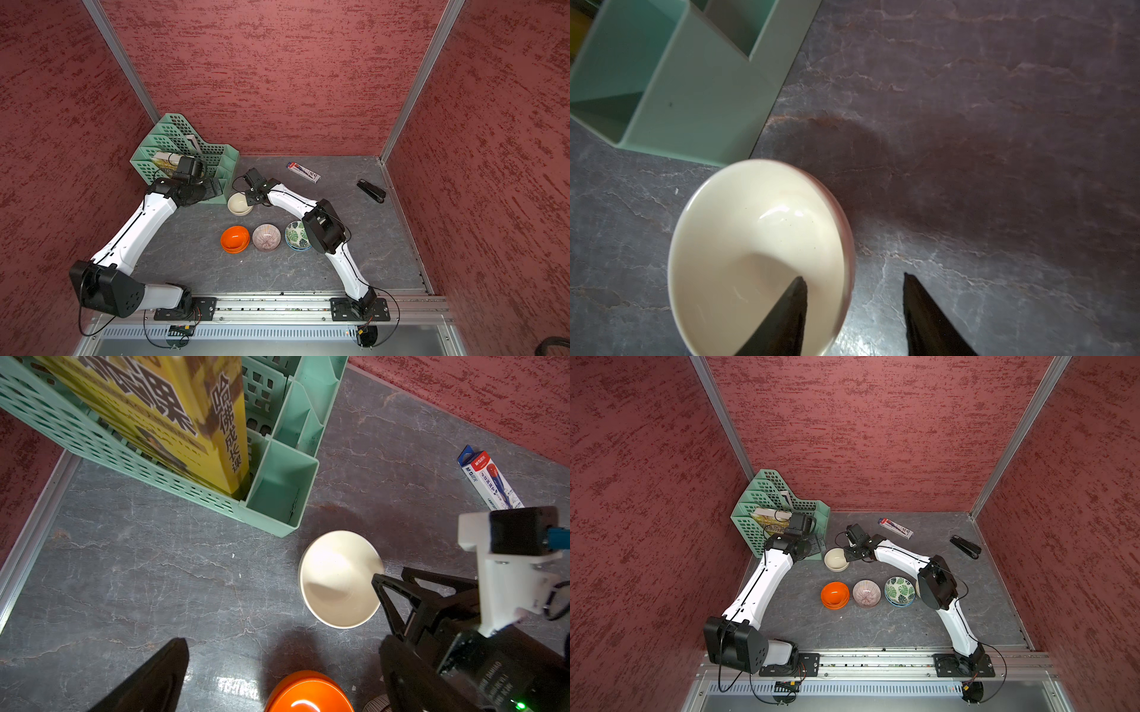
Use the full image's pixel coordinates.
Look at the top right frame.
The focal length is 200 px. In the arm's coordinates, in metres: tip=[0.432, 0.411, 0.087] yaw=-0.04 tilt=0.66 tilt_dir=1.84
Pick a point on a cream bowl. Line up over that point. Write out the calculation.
Cream bowl: at (755, 234)
Spot straight below the gripper: (854, 285)
Error right in the image ≈ -0.094 m
Error up in the image ≈ 0.015 m
Image right, in the arm's axes = (cos(yaw), sin(yaw)) = (cos(-0.04), sin(-0.04)) = (0.999, -0.040)
Image up, in the arm's axes = (-sin(yaw), cos(yaw)) = (0.040, 0.999)
Move = error right × image right + error up × image up = -0.094 × (0.999, -0.040) + 0.015 × (0.040, 0.999) = (-0.093, 0.019) m
Target = tip + move = (0.432, 0.411) + (-0.093, 0.019) = (0.339, 0.430) m
Length of the move = √((-0.093)² + 0.019²) = 0.095 m
Lined up before the move (within 0.02 m)? 0.095 ≥ 0.02, so no
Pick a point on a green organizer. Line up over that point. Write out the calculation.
Green organizer: at (694, 101)
Spot straight below the gripper: (854, 285)
Error right in the image ≈ -0.102 m
Error up in the image ≈ 0.097 m
Image right, in the arm's axes = (cos(yaw), sin(yaw)) = (cos(-0.04), sin(-0.04)) = (0.999, -0.040)
Image up, in the arm's axes = (-sin(yaw), cos(yaw)) = (0.040, 0.999)
Move = error right × image right + error up × image up = -0.102 × (0.999, -0.040) + 0.097 × (0.040, 0.999) = (-0.098, 0.101) m
Target = tip + move = (0.432, 0.411) + (-0.098, 0.101) = (0.334, 0.512) m
Length of the move = √((-0.098)² + 0.101²) = 0.141 m
Lined up before the move (within 0.02 m)? 0.141 ≥ 0.02, so no
